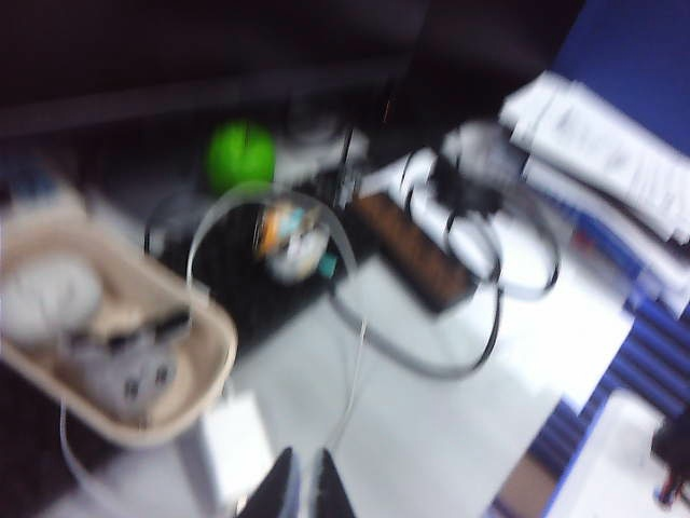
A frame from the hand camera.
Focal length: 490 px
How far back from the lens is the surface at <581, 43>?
34.1 in
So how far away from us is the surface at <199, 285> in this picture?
18.0 in
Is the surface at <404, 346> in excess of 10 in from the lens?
yep
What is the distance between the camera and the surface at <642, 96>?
32.9 in
